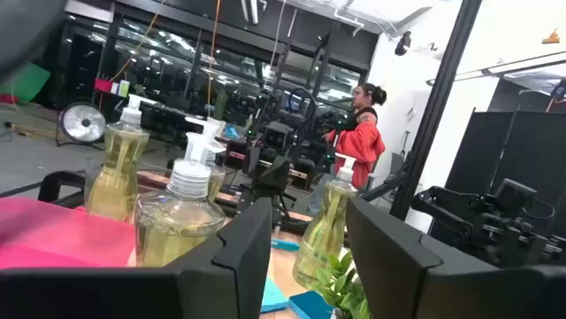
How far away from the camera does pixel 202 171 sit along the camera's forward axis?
0.205 m

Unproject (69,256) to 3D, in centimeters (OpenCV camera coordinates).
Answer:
(-30.8, 13.5, 40.5)

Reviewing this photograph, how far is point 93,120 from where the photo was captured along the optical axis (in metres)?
3.410

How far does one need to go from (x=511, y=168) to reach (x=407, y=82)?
2.068m

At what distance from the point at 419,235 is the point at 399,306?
1.8 cm

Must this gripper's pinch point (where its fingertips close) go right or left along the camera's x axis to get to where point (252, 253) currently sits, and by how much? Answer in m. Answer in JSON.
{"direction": "left", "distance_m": 0.018}

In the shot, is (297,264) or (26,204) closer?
(26,204)

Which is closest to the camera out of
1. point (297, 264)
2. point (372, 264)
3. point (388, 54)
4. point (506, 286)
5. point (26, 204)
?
point (506, 286)

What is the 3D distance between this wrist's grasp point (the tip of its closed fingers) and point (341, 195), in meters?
0.407

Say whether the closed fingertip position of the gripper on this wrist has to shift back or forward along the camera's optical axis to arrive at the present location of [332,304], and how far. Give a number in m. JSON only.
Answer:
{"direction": "forward", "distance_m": 0.210}

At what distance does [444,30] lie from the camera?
3.526 metres

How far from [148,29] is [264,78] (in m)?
1.859

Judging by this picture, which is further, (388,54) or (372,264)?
(388,54)

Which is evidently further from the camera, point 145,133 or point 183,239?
point 145,133

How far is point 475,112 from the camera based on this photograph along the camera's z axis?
111.78 inches

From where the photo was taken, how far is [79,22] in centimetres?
419.2

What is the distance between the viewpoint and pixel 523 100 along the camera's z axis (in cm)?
345.5

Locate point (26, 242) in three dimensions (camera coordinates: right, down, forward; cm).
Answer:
(-36.4, 11.2, 39.8)

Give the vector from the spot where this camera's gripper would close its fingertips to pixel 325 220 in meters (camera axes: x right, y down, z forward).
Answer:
(0.064, 0.085, 0.410)

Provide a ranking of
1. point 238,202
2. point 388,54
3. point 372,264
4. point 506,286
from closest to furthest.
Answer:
1. point 506,286
2. point 372,264
3. point 238,202
4. point 388,54

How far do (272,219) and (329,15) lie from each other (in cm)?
402.1

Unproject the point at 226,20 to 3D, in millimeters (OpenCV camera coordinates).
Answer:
(-849, -2066, 4167)

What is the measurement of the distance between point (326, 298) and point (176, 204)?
223 millimetres

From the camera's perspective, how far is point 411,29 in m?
3.778

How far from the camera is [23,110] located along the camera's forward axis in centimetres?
424.2

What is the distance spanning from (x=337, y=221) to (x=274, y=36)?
13.598 ft

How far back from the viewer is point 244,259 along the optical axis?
0.211 feet
